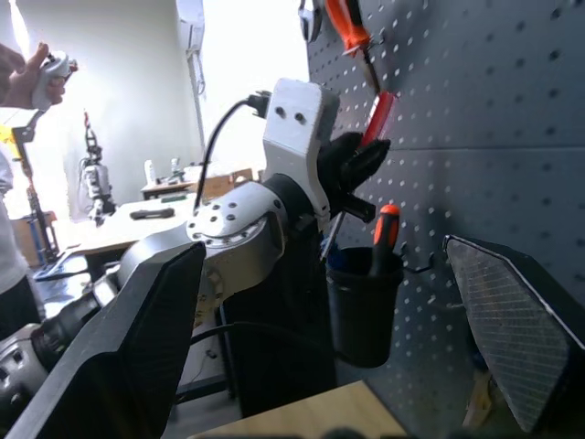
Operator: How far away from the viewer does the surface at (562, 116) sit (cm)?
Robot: 22.0 cm
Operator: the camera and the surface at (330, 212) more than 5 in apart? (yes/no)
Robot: yes
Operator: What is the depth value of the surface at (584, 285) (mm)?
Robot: 224 mm
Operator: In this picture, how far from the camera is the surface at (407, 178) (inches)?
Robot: 15.2 in
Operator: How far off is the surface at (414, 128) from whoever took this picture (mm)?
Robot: 360 mm
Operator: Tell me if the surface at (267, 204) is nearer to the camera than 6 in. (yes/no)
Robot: no
